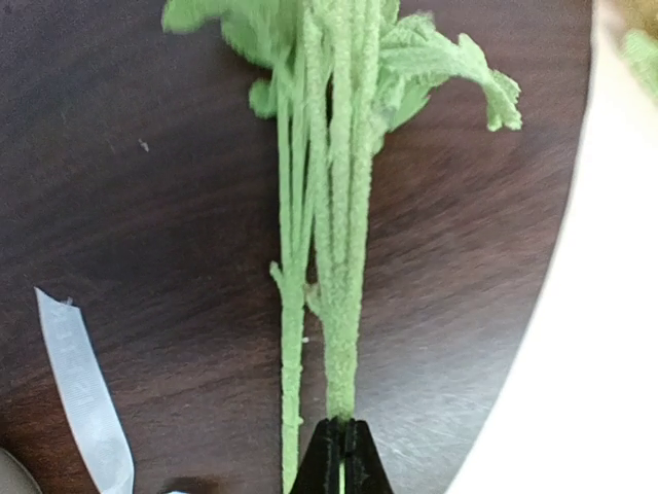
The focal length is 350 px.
Q1. Can you tell how far point (435,18) is from the camera (cm)? Reply in plain English.
A1. About 14.2 cm from the camera.

Q2. Compare point (298,389) with point (417,46): which one is closer to the camera? Reply in plain English.
A2. Point (417,46) is nearer the lens.

Q3. Please give distance of point (540,151) from point (298,389). (in cm) Reply in plain English.
A3. About 16.3 cm apart.

Q4. Point (540,151) is less than 10 cm from camera, true? (Y/N)
A4. N

Q5. Check whether the distance from the camera to point (404,472) exceeds 30 cm. (Y/N)
A5. N

Q6. From the camera's point of view, is point (113,203) more than 6 cm away? (Y/N)
A6. Y

Q7. Estimate how far from the lens point (536,246) is. (in cm) Reply in plain English.
A7. 15.0 cm or so.

